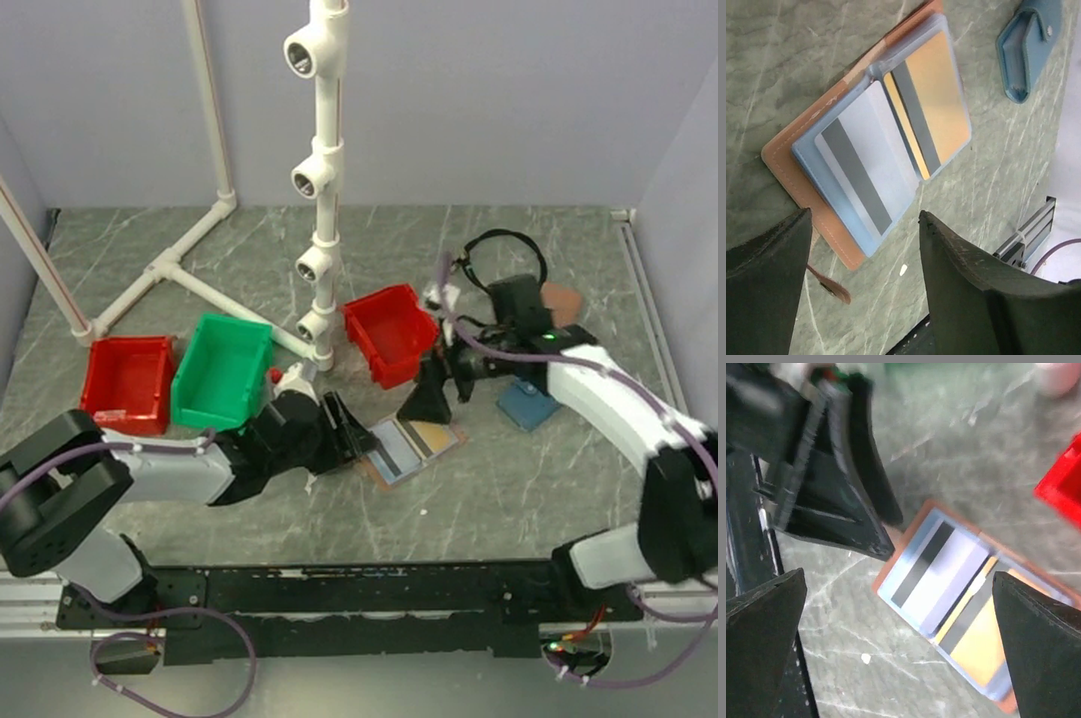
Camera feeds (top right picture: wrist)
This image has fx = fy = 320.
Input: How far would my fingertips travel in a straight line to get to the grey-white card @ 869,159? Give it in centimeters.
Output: 4 centimeters
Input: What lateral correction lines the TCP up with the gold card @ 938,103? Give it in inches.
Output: right: 2 inches
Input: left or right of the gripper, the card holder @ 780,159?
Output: left
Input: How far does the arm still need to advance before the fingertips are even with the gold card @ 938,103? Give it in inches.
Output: 4 inches
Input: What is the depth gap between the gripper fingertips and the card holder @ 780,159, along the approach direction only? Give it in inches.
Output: 1 inch
